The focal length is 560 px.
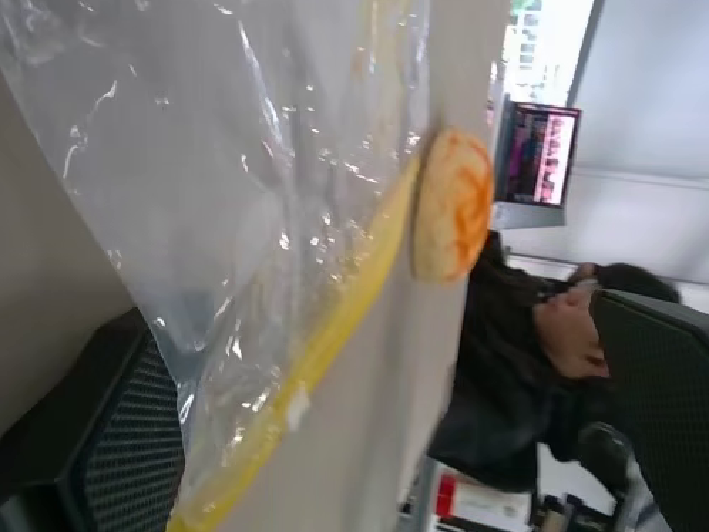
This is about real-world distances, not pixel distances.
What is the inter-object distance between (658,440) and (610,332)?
0.86 inches

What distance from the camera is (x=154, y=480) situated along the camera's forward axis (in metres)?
0.076

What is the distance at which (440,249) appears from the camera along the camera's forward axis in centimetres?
30.6

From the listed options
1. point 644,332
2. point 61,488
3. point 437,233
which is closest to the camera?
point 61,488

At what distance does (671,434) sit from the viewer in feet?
0.245

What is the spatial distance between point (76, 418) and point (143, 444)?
1.2cm

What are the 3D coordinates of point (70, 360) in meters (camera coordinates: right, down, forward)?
(-0.037, 0.012, 0.072)

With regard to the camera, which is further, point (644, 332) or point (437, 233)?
point (437, 233)

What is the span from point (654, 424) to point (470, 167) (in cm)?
23.9

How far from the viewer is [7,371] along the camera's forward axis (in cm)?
6.7

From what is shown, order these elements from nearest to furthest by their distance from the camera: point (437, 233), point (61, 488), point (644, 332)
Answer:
1. point (61, 488)
2. point (644, 332)
3. point (437, 233)

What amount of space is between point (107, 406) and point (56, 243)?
0.022 m

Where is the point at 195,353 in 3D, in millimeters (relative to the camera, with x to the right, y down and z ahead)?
(-26, 15, 92)

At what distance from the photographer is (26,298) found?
6.8 centimetres

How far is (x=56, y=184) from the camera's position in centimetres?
6.8

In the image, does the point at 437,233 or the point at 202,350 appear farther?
the point at 437,233

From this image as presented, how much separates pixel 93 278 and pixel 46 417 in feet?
0.064

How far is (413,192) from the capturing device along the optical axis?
0.296 meters

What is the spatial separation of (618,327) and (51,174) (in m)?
0.087

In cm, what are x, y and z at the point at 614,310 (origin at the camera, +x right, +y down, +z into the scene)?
(4.4, 0.8, 9.4)

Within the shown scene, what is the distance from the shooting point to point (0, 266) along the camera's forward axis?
6.5cm

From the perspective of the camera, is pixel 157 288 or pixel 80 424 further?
pixel 157 288

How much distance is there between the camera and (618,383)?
0.092 meters
